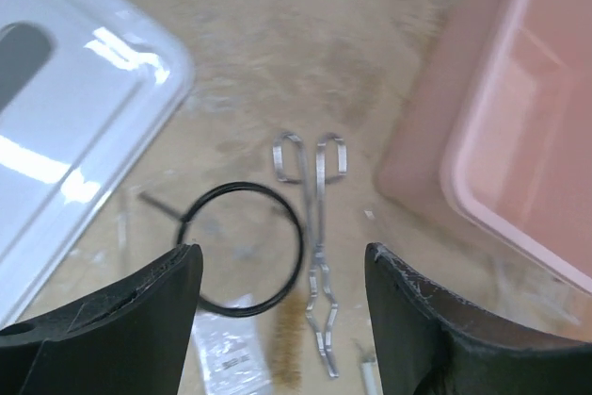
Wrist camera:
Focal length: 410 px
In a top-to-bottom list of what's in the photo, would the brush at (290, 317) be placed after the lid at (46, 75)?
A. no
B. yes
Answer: B. yes
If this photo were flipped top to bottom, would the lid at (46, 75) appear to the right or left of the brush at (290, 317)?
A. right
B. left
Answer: B. left
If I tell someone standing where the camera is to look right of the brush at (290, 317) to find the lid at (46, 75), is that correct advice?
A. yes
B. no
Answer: B. no
